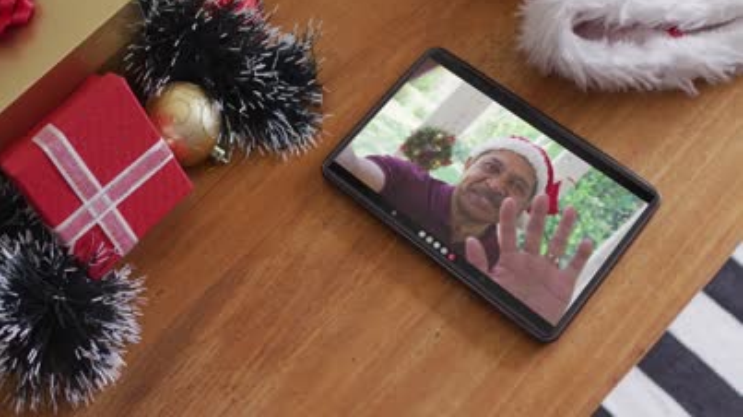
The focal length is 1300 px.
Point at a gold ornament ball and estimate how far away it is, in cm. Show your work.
Pixel: (187, 120)
Opposite edges: (166, 85), (205, 159)
Size in pixels = √((205 - 166)² + (159 - 85)²) = 84 px
Physical size ≈ 6.5 cm
Distance from the camera = focal length · physical size / size in pixels = 1300 · 6.5 / 84 = 100.6 cm
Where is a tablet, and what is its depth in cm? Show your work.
Pixel: (493, 192)
Opposite edges: (367, 115), (611, 266)
Size in pixels = √((611 - 367)² + (266 - 115)²) = 287 px
Physical size ≈ 22.5 cm
Distance from the camera = focal length · physical size / size in pixels = 1300 · 22.5 / 287 = 101.9 cm
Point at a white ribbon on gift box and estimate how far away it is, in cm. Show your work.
Pixel: (96, 192)
Opposite edges: (37, 133), (137, 237)
Size in pixels = √((137 - 37)² + (237 - 133)²) = 144 px
Physical size ≈ 10.8 cm
Distance from the camera = focal length · physical size / size in pixels = 1300 · 10.8 / 144 = 97.5 cm
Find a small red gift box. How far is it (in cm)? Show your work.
Pixel: (98, 172)
Opposite edges: (76, 91), (118, 259)
Size in pixels = √((118 - 76)² + (259 - 91)²) = 173 px
Physical size ≈ 13.1 cm
Distance from the camera = focal length · physical size / size in pixels = 1300 · 13.1 / 173 = 98.4 cm
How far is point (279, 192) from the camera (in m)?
1.035
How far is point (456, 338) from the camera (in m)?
0.990
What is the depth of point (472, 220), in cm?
101.1
